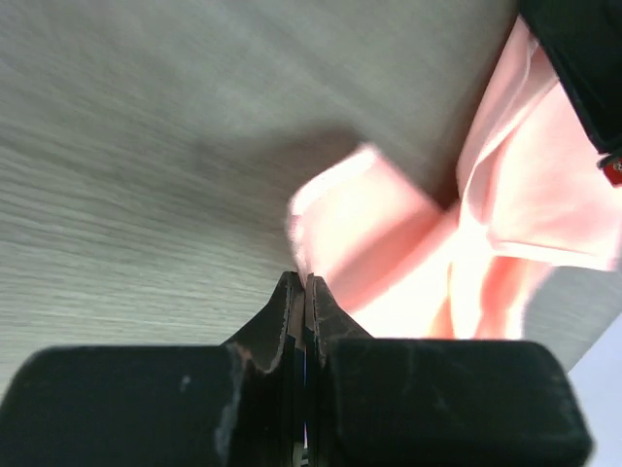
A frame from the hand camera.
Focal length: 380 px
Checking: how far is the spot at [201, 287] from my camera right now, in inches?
It's roughly 6.6 inches from the lens.
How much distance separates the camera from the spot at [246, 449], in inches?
The camera is 1.6 inches from the spot at [246, 449].
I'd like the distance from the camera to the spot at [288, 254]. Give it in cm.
The camera is 18.4 centimeters from the spot at [288, 254].
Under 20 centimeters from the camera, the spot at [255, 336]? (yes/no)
Yes.
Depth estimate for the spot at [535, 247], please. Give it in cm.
It's about 22.4 centimeters away.
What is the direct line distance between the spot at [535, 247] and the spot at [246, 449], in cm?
Around 23.2 centimeters.
